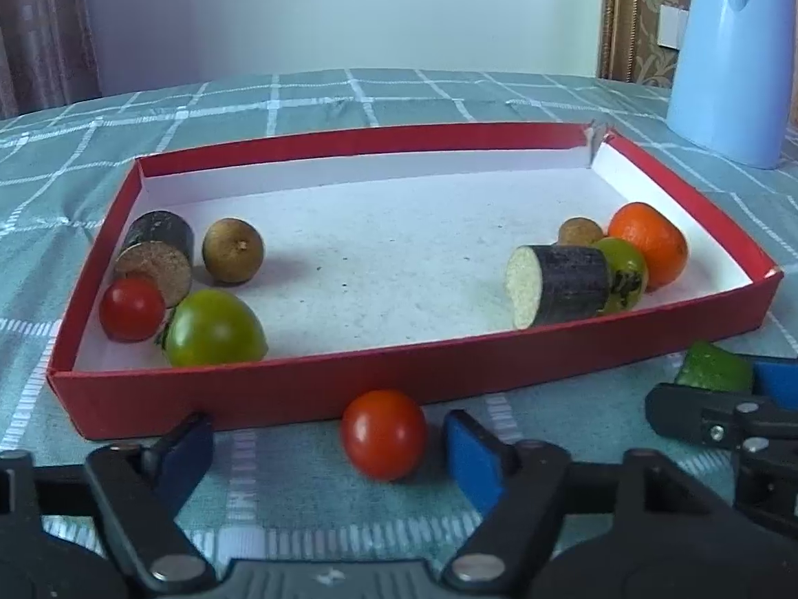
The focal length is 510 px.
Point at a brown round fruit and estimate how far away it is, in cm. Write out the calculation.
Location: (233, 250)
Edge pixels: (201, 251), (264, 251)
Apparent span = 264 − 201 = 63 px
Physical span ≈ 2.8 cm
Distance from the camera = focal length × physical span / apparent span = 510 × 2.8 / 63 = 22.7 cm
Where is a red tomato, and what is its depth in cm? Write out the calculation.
Location: (384, 434)
Edge pixels: (384, 390), (384, 482)
Apparent span = 482 − 390 = 92 px
Physical span ≈ 2.8 cm
Distance from the camera = focal length × physical span / apparent span = 510 × 2.8 / 92 = 15.5 cm
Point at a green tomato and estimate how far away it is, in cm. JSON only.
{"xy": [625, 272], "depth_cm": 18.6}
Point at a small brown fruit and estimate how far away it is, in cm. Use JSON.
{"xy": [579, 232], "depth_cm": 22.2}
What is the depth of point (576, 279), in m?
0.18
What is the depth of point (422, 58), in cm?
104.9
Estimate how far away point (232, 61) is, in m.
1.12
